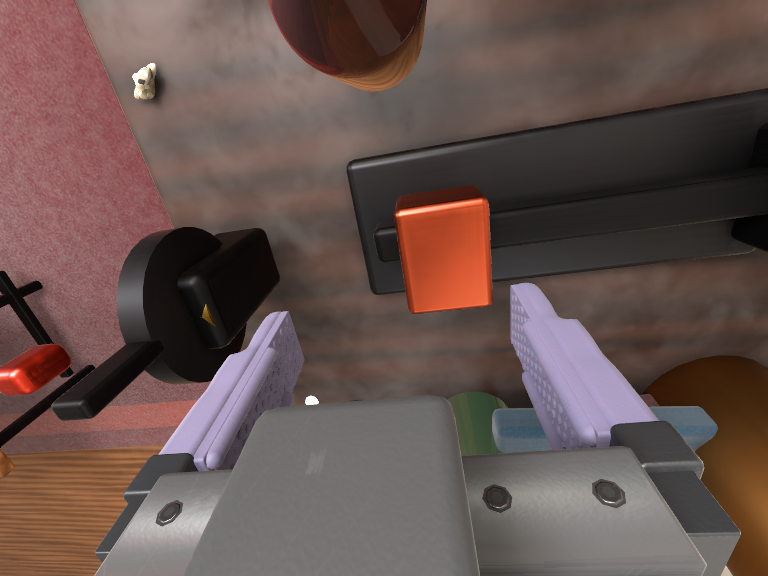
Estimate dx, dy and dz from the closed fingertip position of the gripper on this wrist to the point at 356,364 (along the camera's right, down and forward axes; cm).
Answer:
(-3.8, 7.1, 24.7)

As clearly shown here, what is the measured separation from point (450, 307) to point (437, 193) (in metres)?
0.080

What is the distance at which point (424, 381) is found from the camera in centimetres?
40.7

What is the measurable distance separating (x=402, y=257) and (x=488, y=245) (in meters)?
0.056

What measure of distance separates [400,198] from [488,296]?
93mm

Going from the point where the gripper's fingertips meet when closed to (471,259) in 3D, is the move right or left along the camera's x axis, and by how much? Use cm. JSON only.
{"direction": "right", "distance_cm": 5.0}

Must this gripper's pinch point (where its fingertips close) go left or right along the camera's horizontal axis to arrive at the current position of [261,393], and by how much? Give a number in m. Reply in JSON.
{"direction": "left", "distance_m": 0.050}

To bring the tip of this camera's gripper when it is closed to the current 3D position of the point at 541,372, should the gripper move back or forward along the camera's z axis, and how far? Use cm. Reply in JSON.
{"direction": "back", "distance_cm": 4.2}

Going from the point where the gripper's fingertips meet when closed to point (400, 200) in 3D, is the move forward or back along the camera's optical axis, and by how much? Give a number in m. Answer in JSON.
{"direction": "forward", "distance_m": 0.090}

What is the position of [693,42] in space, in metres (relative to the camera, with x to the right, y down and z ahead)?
(0.221, -0.175, 0.252)

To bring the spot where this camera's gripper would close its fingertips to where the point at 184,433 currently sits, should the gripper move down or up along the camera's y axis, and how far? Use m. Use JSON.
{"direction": "down", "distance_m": 0.024}

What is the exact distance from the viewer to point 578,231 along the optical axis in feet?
0.869

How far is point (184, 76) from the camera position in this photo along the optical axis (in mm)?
288

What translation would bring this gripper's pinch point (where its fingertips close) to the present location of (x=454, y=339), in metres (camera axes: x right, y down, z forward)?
(0.068, 0.039, 0.221)

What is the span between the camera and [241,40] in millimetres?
274

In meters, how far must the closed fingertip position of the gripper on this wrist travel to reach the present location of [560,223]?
0.176

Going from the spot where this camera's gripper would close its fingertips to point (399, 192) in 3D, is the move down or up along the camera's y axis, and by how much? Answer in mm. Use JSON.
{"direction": "up", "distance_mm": 98}

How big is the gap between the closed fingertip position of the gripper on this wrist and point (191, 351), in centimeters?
14.2

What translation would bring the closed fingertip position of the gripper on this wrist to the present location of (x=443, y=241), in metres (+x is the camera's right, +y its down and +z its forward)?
(0.031, -0.046, 0.071)

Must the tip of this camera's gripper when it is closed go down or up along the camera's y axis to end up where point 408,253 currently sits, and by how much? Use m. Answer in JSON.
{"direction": "up", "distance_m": 0.039}
